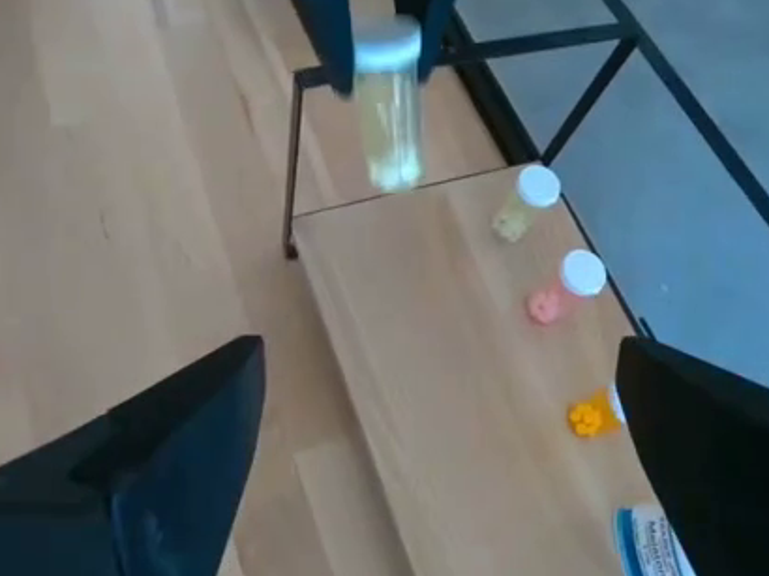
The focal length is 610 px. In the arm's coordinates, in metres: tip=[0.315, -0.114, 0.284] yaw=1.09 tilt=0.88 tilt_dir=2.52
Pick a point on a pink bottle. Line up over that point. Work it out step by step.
Pink bottle: at (578, 282)
Where the gripper would land: (318, 525)
Gap right in the image ≈ 0.134 m
Gap up in the image ≈ 0.119 m
Image right, in the arm's axes = (cos(yaw), sin(yaw)) = (cos(1.09), sin(1.09)) = (0.462, 0.887)
Image up, in the arm's axes = (-sin(yaw), cos(yaw)) = (-0.887, 0.462)
Move = gap right × image right + gap up × image up = 0.134 × (0.462, 0.887) + 0.119 × (-0.887, 0.462) = (-0.044, 0.174) m
Target = tip + move = (0.315, -0.114) + (-0.044, 0.174) = (0.271, 0.060) m
Distance to move = √((-0.044)² + 0.174²) = 0.179 m
Lined up already (within 0.02 m)? 0.179 ≥ 0.02, so no
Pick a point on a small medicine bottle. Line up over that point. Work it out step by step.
Small medicine bottle: at (387, 42)
Where the gripper would land: (318, 525)
Gap right in the image ≈ -0.001 m
Gap up in the image ≈ 0.127 m
Image right, in the arm's axes = (cos(yaw), sin(yaw)) = (cos(1.09), sin(1.09)) = (0.462, 0.887)
Image up, in the arm's axes = (-sin(yaw), cos(yaw)) = (-0.887, 0.462)
Move = gap right × image right + gap up × image up = -0.001 × (0.462, 0.887) + 0.127 × (-0.887, 0.462) = (-0.113, 0.058) m
Target = tip + move = (0.315, -0.114) + (-0.113, 0.058) = (0.202, -0.056) m
Distance to move = √((-0.113)² + 0.058²) = 0.127 m
Lined up already (within 0.02 m)? 0.127 ≥ 0.02, so no
